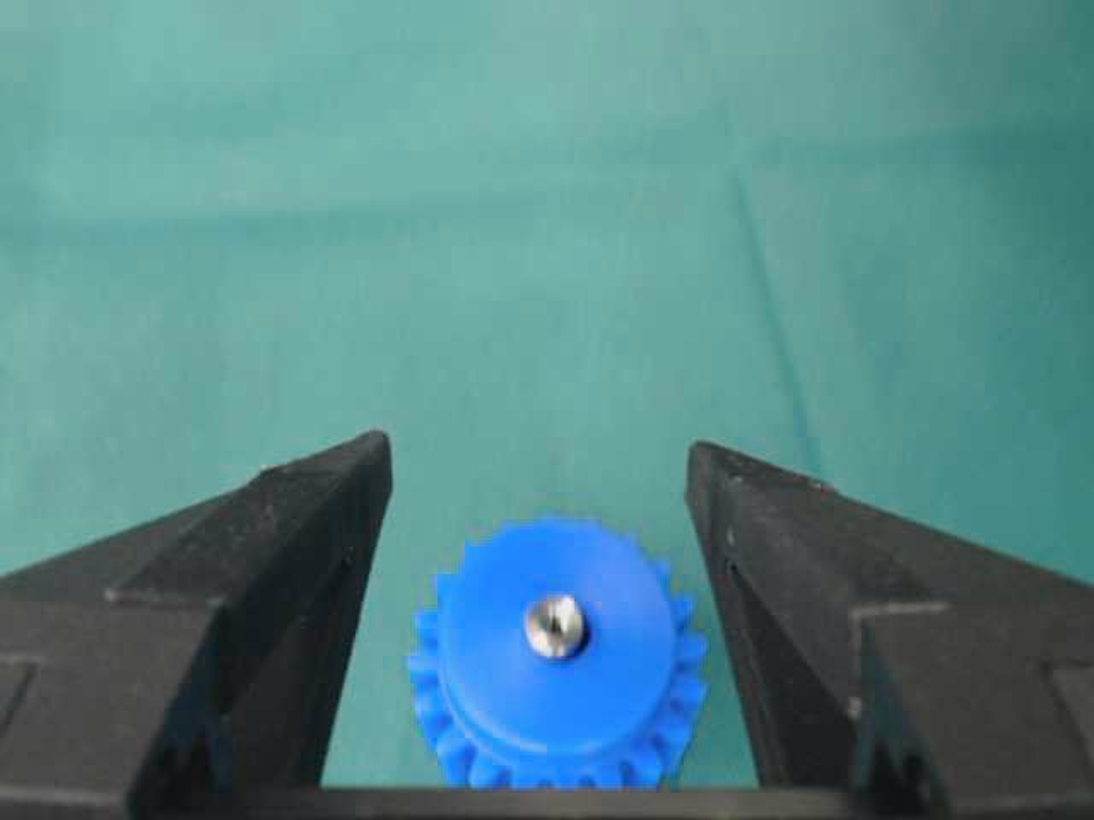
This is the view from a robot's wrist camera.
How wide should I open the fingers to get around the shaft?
Best guess: 1.2 centimeters.
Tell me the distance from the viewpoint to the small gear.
The small gear sits about 22.4 centimeters away.
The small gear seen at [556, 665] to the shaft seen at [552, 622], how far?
It comes to 0.9 centimeters.
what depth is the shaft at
The shaft sits about 22.4 centimeters away.
